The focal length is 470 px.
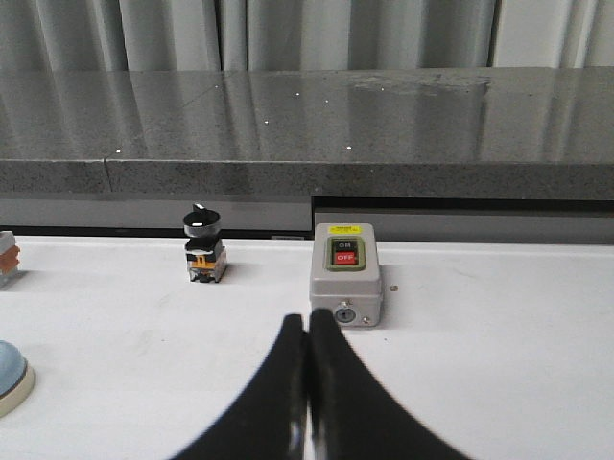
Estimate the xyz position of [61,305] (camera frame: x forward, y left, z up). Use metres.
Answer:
(0.438, 0.223, -0.080)

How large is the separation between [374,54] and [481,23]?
23.7cm

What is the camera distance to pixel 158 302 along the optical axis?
0.440 m

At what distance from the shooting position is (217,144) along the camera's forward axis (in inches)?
22.02

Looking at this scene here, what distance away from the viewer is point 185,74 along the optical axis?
103.7cm

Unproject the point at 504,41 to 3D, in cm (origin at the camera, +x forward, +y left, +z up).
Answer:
(101.8, -42.7, 37.9)

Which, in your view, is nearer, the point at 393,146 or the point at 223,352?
the point at 223,352

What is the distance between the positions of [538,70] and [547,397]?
2.773 ft

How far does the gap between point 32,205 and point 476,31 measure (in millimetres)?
919

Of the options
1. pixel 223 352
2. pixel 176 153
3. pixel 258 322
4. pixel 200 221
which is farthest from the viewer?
pixel 176 153

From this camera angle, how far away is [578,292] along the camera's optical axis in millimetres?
435

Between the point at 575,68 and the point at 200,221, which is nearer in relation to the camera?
the point at 200,221

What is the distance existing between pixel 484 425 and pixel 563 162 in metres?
0.285

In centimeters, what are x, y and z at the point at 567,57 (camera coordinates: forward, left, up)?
(100.3, -55.4, 33.9)

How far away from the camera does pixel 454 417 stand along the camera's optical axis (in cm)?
31.4

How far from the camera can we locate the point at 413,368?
0.355 metres

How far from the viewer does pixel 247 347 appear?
15.01 inches

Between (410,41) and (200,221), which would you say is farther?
(410,41)

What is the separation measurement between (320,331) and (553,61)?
110.4 cm

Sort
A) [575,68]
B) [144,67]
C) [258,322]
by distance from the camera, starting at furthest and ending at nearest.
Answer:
1. [144,67]
2. [575,68]
3. [258,322]

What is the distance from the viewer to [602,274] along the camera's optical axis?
1.510 feet

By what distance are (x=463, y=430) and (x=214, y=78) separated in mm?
860

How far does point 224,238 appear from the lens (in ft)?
1.839
